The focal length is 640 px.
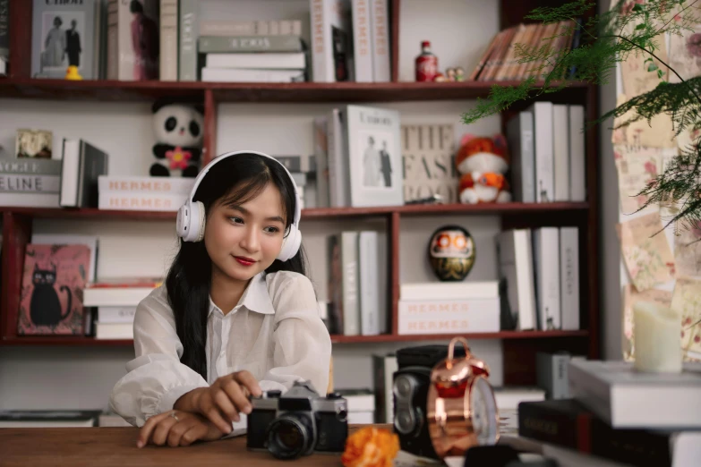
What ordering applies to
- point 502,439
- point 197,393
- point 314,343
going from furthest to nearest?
1. point 314,343
2. point 197,393
3. point 502,439

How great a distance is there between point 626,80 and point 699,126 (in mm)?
1326

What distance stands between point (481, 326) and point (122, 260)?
125 centimetres

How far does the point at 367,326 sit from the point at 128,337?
2.47 ft

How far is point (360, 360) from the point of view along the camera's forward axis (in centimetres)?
229

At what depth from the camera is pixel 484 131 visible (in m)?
2.33

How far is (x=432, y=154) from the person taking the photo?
2283 mm

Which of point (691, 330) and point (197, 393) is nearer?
point (197, 393)

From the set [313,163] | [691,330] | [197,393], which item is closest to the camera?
[197,393]

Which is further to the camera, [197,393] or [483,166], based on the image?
[483,166]

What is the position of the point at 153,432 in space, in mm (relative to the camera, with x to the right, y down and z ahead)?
(-270, 273, 880)

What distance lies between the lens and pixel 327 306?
84.4 inches

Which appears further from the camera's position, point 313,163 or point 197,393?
point 313,163

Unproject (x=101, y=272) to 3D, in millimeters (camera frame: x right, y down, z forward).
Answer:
(-867, 136, 2238)

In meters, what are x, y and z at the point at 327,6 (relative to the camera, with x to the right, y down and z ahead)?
(-0.08, -0.74, 2.10)

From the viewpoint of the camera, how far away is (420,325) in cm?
204

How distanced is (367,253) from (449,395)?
1418mm

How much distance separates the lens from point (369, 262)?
2.10 metres

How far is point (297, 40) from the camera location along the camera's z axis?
2.07 metres

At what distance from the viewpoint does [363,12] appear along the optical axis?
2.11m

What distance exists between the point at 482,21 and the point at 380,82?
21.8 inches

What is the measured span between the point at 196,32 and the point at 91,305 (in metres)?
0.93

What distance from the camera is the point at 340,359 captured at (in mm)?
2285
